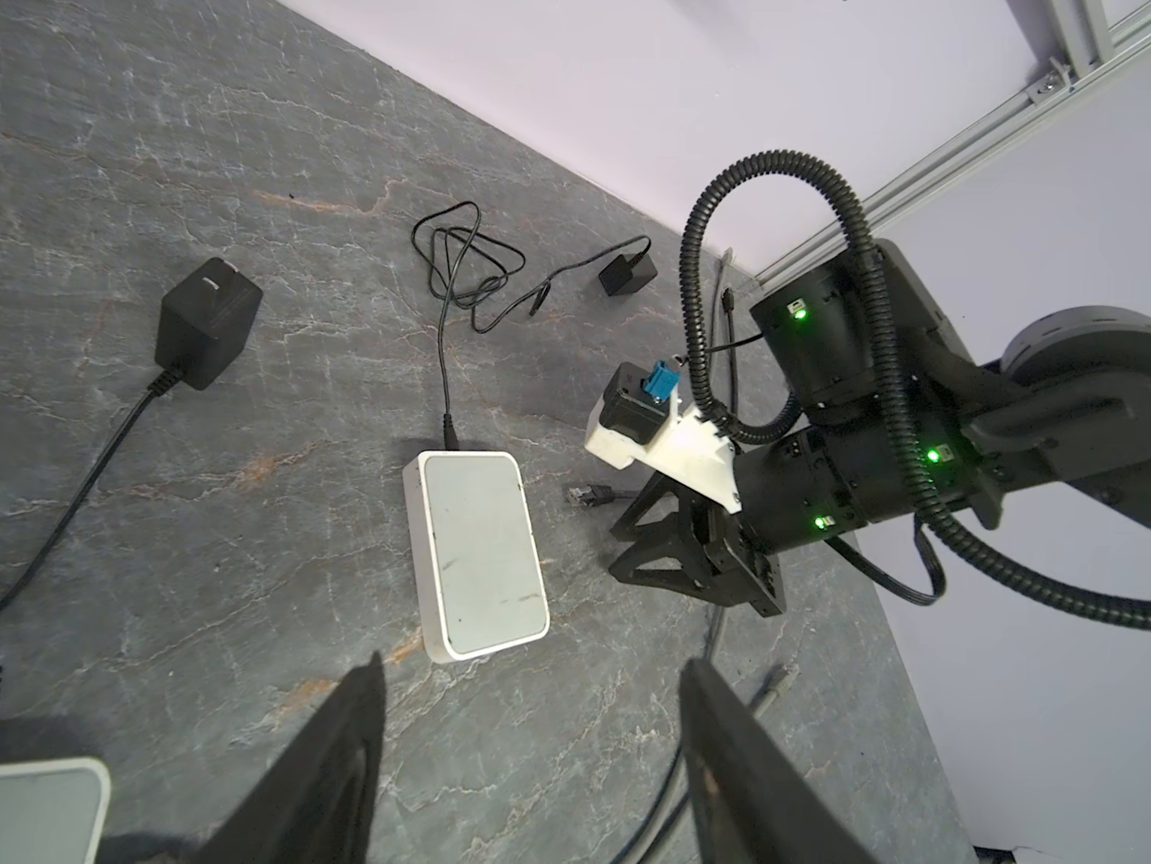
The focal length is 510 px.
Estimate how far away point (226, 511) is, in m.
0.24
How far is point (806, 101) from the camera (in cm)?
58.4
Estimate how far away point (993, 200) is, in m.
0.64
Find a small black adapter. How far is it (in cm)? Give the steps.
Location: (213, 302)
Edge pixels: (165, 370), (243, 274)
Apparent size = sqrt((243 - 165)**2 + (370 - 274)**2) = 124 px
Real size ~ 5.8 cm
Depth = focal length * real size / apparent size = 510 * 5.8 / 124 = 23.9 cm
